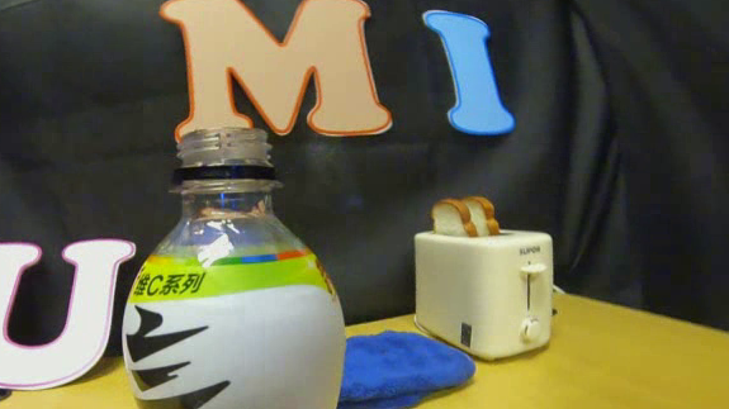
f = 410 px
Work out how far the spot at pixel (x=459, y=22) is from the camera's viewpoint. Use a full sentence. The spot at pixel (x=459, y=22) lies at roughly 778mm from the camera.
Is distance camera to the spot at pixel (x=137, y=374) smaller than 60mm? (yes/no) No
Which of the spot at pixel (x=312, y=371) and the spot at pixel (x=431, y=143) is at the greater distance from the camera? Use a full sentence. Between the spot at pixel (x=312, y=371) and the spot at pixel (x=431, y=143), the greater distance from the camera belongs to the spot at pixel (x=431, y=143).
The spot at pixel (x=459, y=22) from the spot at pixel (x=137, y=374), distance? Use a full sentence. The Euclidean distance from the spot at pixel (x=459, y=22) to the spot at pixel (x=137, y=374) measures 900mm.
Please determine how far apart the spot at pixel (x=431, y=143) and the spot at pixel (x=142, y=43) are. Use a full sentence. The Euclidean distance from the spot at pixel (x=431, y=143) to the spot at pixel (x=142, y=43) measures 523mm.
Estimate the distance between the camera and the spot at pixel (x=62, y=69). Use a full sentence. Seen from the camera, the spot at pixel (x=62, y=69) lies at a depth of 470mm.
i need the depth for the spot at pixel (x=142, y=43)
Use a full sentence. Looking through the camera, the spot at pixel (x=142, y=43) is about 524mm away.
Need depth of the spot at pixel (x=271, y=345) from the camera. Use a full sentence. The spot at pixel (x=271, y=345) lies at roughly 78mm from the camera.
